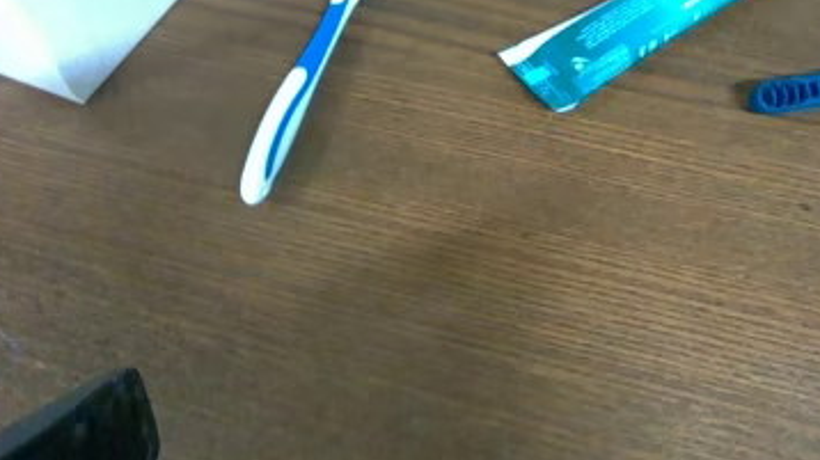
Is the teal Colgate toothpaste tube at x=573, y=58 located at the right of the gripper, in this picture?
yes
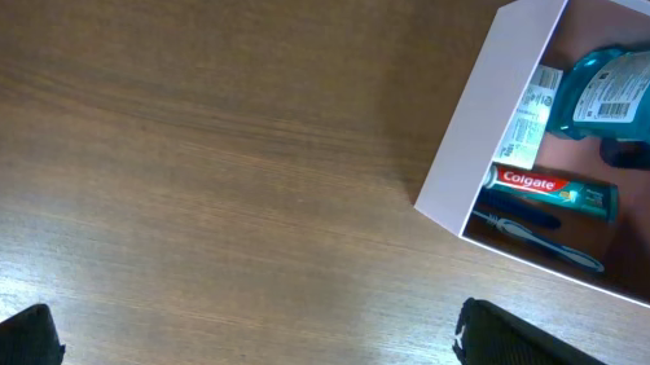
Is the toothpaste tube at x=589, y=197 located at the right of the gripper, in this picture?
yes
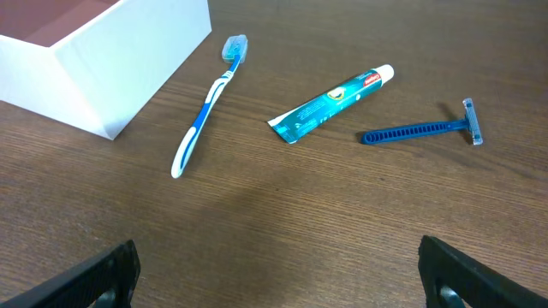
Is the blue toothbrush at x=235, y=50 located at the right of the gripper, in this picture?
no
